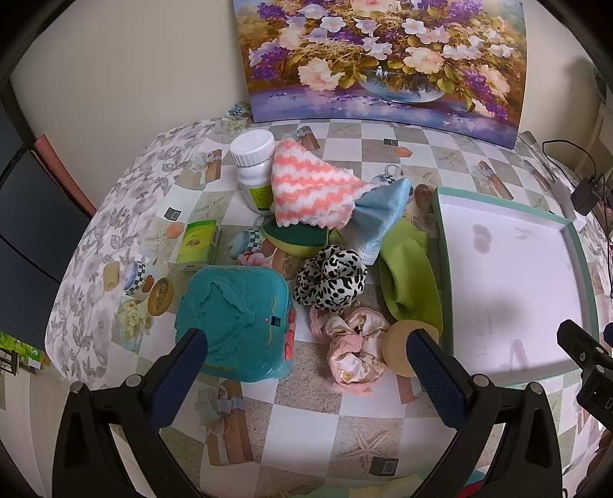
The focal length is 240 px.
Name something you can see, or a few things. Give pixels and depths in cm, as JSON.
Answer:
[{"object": "white bottle", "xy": [255, 169], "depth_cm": 23.7}, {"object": "pink flowered scrunchie", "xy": [353, 352], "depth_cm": 19.0}, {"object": "round tan sponge puff", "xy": [400, 349], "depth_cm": 17.7}, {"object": "pink-and-white zigzag cloth", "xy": [310, 188], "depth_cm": 20.5}, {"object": "small green carton", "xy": [196, 241], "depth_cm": 27.1}, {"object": "lime green cloth", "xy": [410, 279], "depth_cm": 19.5}]

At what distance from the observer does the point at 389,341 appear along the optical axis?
18.4cm

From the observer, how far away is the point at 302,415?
7.27 inches

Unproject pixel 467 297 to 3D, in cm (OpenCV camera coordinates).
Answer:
(17.5, 3.7, 20.9)

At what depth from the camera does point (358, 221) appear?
0.663 feet

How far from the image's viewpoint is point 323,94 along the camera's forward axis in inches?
14.74

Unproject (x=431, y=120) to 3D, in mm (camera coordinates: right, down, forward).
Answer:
(252, -286, 356)

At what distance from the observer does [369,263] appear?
0.624 ft

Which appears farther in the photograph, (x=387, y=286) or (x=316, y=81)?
(x=316, y=81)

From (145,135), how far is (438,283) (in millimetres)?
888

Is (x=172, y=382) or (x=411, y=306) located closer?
(x=172, y=382)

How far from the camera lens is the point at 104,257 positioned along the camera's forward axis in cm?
32.7

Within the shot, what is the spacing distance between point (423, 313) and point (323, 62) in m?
0.449

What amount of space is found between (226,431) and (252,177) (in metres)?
0.270

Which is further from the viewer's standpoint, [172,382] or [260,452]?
[260,452]

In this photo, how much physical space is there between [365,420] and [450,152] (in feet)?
1.378

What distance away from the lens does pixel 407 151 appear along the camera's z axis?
0.332m

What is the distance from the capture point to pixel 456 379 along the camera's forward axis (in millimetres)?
64
